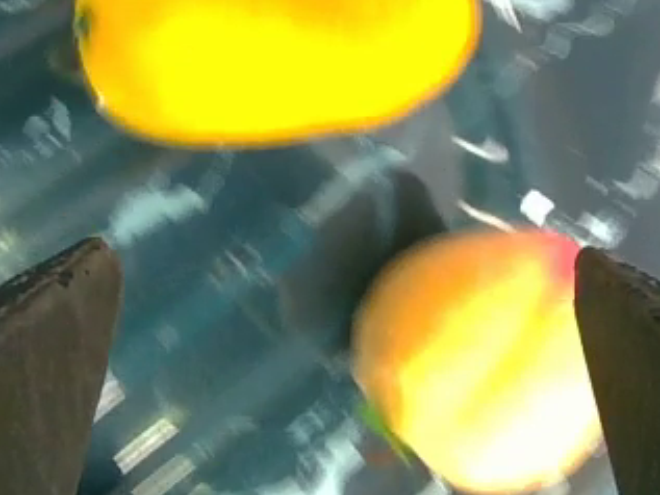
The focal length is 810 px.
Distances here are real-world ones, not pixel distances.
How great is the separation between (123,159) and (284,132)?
0.054 metres

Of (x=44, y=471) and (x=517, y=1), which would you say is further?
(x=517, y=1)

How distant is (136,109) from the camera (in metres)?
0.185

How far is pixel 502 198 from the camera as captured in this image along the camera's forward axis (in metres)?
0.306

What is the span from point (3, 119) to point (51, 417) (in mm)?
117

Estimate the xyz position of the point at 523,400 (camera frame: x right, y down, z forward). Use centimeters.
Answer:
(5.6, 4.4, 23.9)

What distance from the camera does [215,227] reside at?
250mm

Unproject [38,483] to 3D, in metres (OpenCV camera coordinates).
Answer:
(-0.040, 0.032, 0.116)

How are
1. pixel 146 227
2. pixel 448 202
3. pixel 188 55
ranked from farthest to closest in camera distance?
1. pixel 448 202
2. pixel 146 227
3. pixel 188 55

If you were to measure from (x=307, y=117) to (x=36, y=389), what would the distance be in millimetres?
106

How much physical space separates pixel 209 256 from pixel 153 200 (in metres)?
0.026

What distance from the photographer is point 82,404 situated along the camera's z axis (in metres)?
0.132

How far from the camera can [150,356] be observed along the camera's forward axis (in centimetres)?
25.3

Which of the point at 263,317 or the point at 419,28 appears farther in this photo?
the point at 263,317

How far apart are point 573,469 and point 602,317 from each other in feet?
0.893

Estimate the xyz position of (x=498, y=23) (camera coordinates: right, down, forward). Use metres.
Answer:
(0.060, -0.079, 0.278)

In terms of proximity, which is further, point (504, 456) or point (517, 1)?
point (517, 1)

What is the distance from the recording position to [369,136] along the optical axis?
0.267 meters

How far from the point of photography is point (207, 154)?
24.1 centimetres

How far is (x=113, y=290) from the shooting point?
148 mm

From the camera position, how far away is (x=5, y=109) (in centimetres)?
21.0

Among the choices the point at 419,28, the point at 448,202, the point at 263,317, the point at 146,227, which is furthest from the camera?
the point at 448,202

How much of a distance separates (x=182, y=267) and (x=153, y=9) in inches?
3.74
